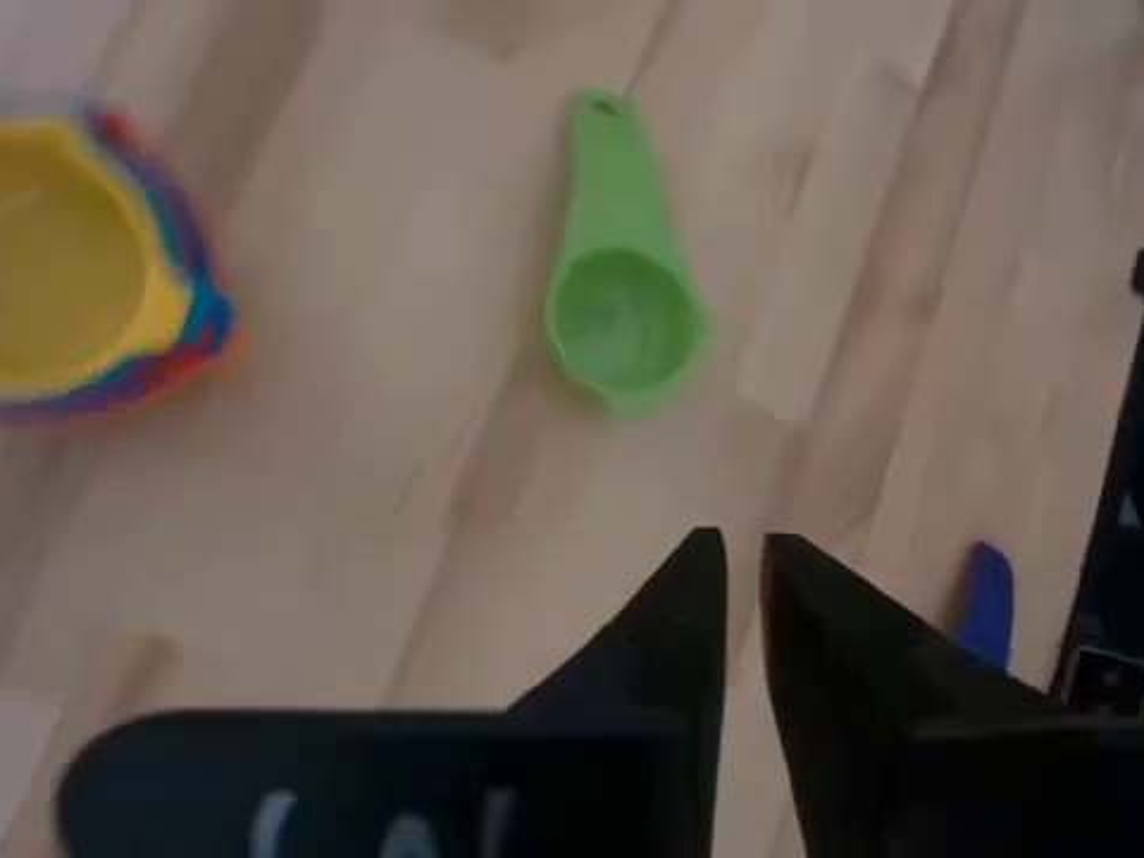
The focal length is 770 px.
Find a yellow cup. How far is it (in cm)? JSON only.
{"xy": [51, 289], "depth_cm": 20.8}
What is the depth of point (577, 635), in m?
0.31
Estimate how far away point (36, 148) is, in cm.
18.9
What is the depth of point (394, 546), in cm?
28.5
